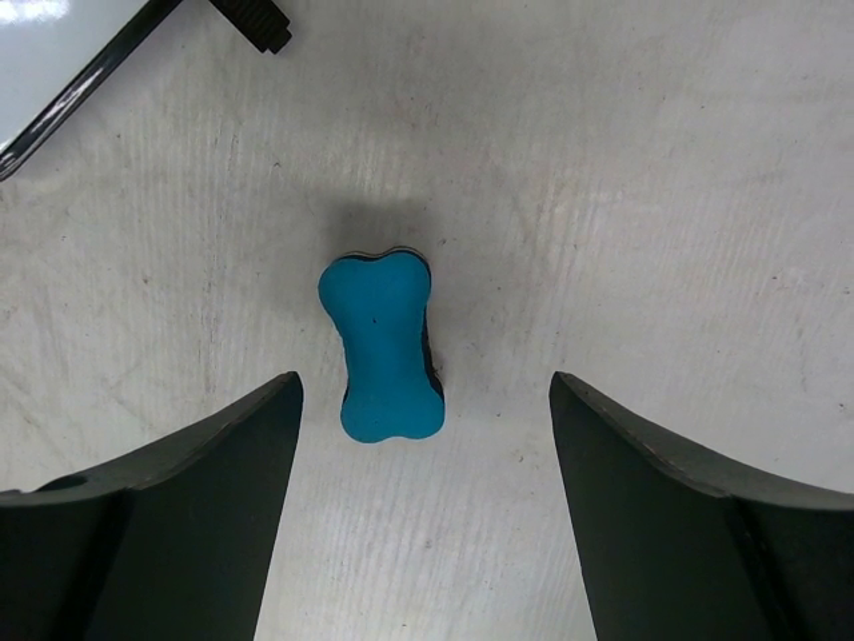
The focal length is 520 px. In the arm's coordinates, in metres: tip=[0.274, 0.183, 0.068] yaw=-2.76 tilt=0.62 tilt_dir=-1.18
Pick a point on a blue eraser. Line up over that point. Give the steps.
Blue eraser: at (375, 297)
Spot straight below the gripper: (426, 345)
Gap right in the picture ≈ -0.017 m
Gap up in the picture ≈ 0.019 m
Picture right, in the arm's axes = (cos(yaw), sin(yaw)) = (cos(-2.76), sin(-2.76)) = (-0.928, -0.372)
Picture up, in the arm's axes = (-sin(yaw), cos(yaw)) = (0.372, -0.928)
Move = gap right × picture right + gap up × picture up = -0.017 × (-0.928, -0.372) + 0.019 × (0.372, -0.928) = (0.023, -0.011) m
Goal = tip + move = (0.274, 0.183) + (0.023, -0.011) = (0.297, 0.172) m
Length of the move = √(0.023² + (-0.011)²) = 0.025 m
Lined up to begin with (within 0.02 m)? 0.025 ≥ 0.02, so no
